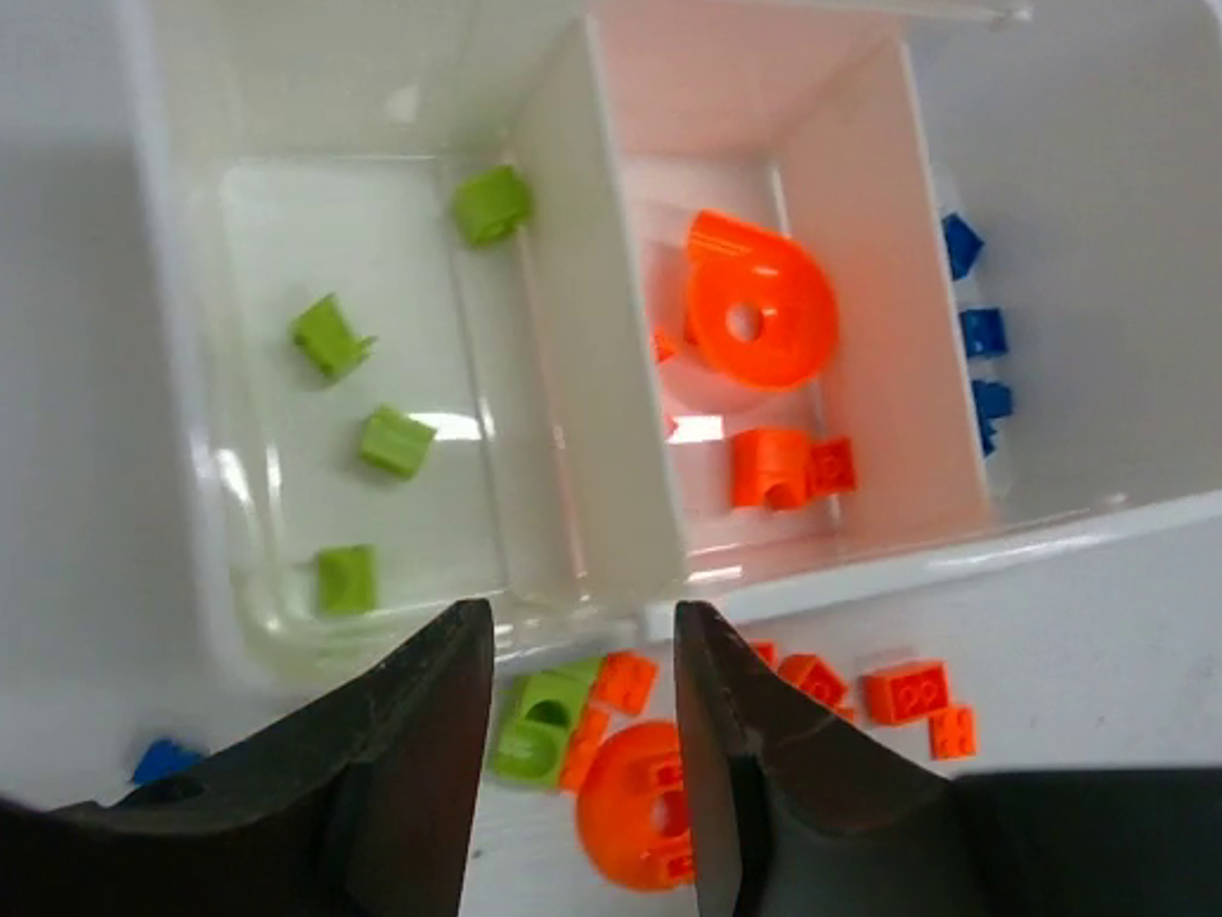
Input: I'd like the distance from the camera to the blue lego at <965, 244>.
(A) 163 mm
(B) 311 mm
Output: B
Input: The green block at <393, 445> — how wide is it in reality?
(A) 16 mm
(B) 29 mm
Output: A
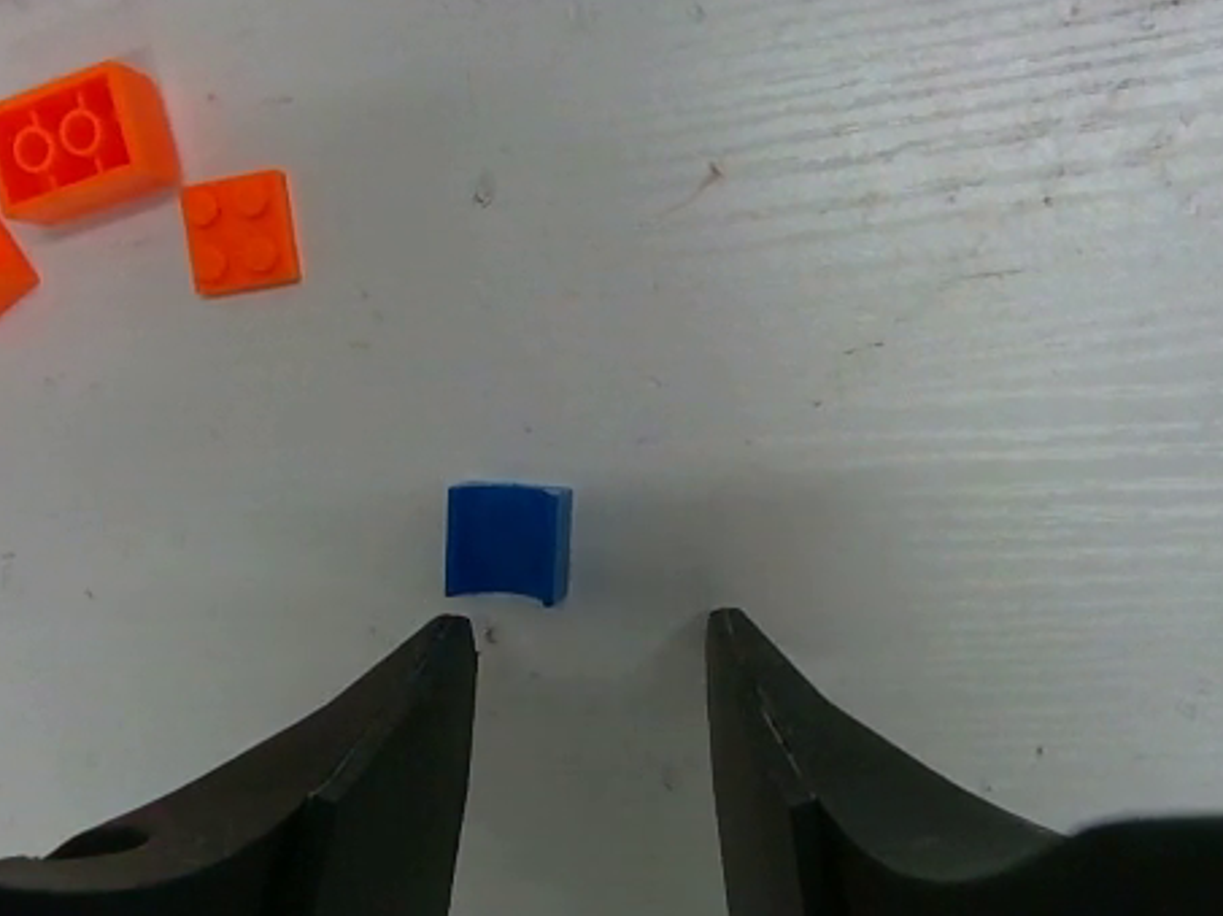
Input: I'd like the distance from the camera to the small orange lego at <238, 231>.
(A) 286 mm
(B) 155 mm
Output: B
Input: The blue lego at <508, 530> — how wide is it in reality?
Output: 18 mm
